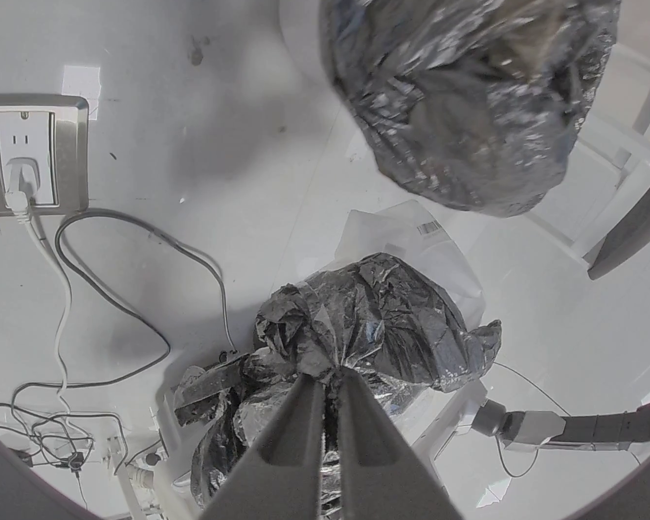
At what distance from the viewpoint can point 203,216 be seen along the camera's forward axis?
293mm

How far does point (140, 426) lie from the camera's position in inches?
22.29

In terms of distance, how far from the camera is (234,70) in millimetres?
198

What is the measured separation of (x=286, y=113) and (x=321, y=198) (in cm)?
15.5

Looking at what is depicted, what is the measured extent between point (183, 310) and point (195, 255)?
4.69 inches

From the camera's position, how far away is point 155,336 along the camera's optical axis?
0.377m

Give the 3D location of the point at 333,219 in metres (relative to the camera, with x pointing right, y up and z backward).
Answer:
(0.016, 0.072, -0.448)

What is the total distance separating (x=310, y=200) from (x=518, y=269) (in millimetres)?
1251

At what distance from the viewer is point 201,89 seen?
0.636 feet

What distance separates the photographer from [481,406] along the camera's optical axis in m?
0.485

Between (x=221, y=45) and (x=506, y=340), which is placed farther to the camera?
(x=506, y=340)

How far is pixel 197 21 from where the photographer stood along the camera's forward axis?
0.147 m

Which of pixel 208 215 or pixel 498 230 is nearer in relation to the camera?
pixel 208 215

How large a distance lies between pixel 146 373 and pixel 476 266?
1468 millimetres

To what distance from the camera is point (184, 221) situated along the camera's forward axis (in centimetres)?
28.1

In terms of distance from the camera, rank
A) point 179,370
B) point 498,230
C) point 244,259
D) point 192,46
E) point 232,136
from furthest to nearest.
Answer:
point 498,230 > point 179,370 > point 244,259 > point 232,136 > point 192,46

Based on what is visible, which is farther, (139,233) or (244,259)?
(244,259)

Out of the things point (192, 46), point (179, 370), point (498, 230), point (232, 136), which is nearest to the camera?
point (192, 46)

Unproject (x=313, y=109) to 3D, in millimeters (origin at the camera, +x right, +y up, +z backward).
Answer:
(-15, 183, -277)

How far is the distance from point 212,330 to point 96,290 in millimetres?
234

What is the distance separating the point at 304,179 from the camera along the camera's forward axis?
34.7 centimetres

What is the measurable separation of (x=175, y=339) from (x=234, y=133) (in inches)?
14.69

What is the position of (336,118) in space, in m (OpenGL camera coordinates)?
(0.015, 0.187, -0.304)
